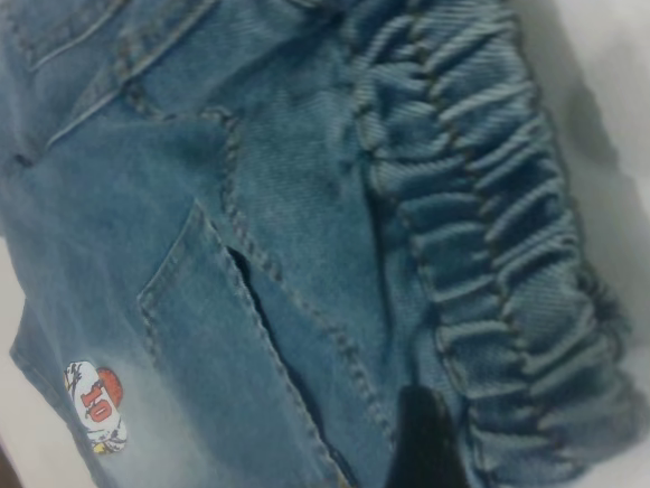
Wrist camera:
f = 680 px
Which of pixel (615, 163) and pixel (284, 456) is at the greater distance from the camera? Answer: pixel (284, 456)
How far does the camera sit from pixel (256, 64) in centimeters? Answer: 18.6 centimeters
Please tell me the depth of pixel (77, 397) as seen from the camera. Measure in centimeters. Answer: 43.8 centimeters
Next, the distance between pixel (615, 163) and pixel (256, 64). Measure in centimeters. Answer: 9.7 centimeters
the depth at pixel (574, 227) in centimeters? Answer: 13.0 centimeters
Tell me the distance from the camera to pixel (16, 114). Measure in centimeters. Answer: 35.9 centimeters
Camera distance of pixel (168, 474) in centimeters? Answer: 37.6 centimeters
What's the as-the-crow-flies distance from pixel (16, 114) to pixel (77, 397) in centimeters? Answer: 18.4 centimeters
